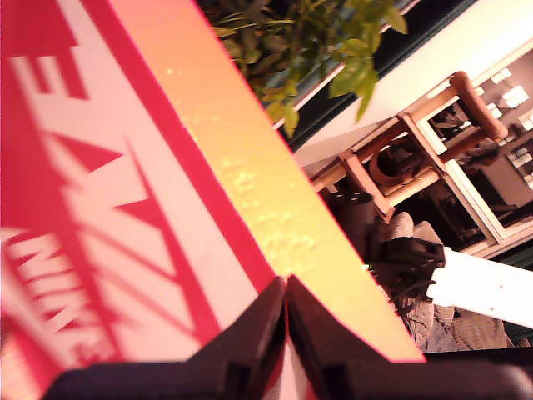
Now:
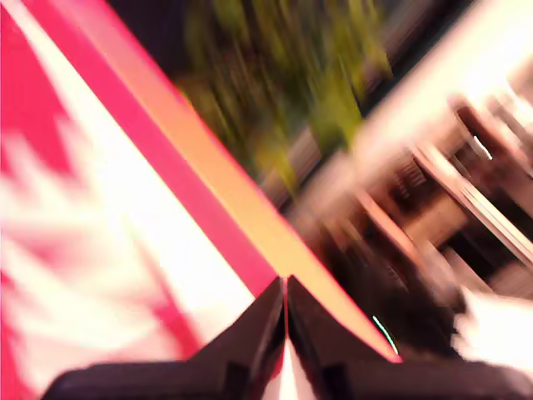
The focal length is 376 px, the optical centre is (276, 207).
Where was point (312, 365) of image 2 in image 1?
on the gripper
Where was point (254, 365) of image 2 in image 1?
on the gripper
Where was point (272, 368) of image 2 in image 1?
on the gripper
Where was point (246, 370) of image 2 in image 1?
on the gripper
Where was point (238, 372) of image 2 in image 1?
on the gripper
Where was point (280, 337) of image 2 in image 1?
on the gripper
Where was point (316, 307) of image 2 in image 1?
on the gripper
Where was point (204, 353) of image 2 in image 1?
on the gripper
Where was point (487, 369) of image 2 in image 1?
on the gripper
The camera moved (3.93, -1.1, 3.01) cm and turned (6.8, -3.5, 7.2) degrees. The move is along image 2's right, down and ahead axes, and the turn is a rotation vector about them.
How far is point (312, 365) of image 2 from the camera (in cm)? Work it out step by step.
In image 1: it moves with the camera, so can't triangulate
Depth ≈ 8.2 cm
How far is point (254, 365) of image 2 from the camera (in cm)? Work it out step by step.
In image 1: it moves with the camera, so can't triangulate
Depth ≈ 7.8 cm
